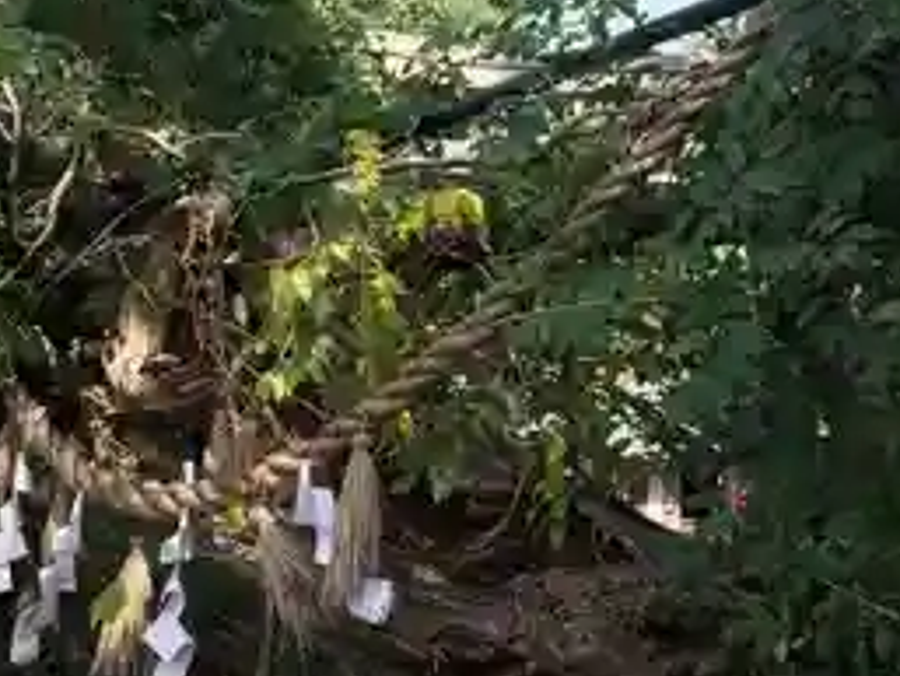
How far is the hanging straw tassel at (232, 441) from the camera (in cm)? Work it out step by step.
Endpoints: (238, 411), (219, 486)
Physical size: about 15.6 cm
Size in the image = sqrt((238 - 219)^2 + (486 - 411)^2) = 77 px
Focal length: about 1930 px
Distance from the camera = focal length * physical size / size in the image = 1930 * 15.6 / 77 = 391.0 cm
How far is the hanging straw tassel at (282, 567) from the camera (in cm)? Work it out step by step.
Endpoints: (268, 510), (297, 644)
Physical size: about 25.3 cm
Size in the image = sqrt((297 - 268)^2 + (644 - 510)^2) = 137 px
Distance from the camera = focal length * physical size / size in the image = 1930 * 25.3 / 137 = 356.4 cm
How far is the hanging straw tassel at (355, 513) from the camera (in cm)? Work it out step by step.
Endpoints: (364, 437), (335, 610)
Physical size: about 31.1 cm
Size in the image = sqrt((364 - 335)^2 + (610 - 437)^2) = 175 px
Distance from the camera = focal length * physical size / size in the image = 1930 * 31.1 / 175 = 343.0 cm
